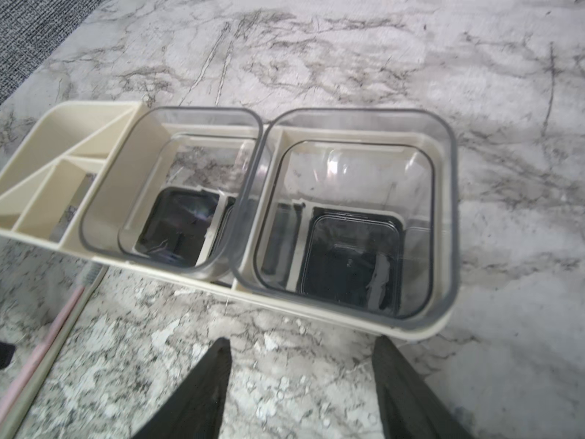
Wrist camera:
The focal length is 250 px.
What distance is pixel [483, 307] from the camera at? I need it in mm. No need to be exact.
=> 159 millimeters.
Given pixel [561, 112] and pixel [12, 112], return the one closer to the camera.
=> Pixel [561, 112].
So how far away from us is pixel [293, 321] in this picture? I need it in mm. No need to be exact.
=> 184 millimeters.
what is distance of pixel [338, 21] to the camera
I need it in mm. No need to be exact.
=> 315 millimeters.
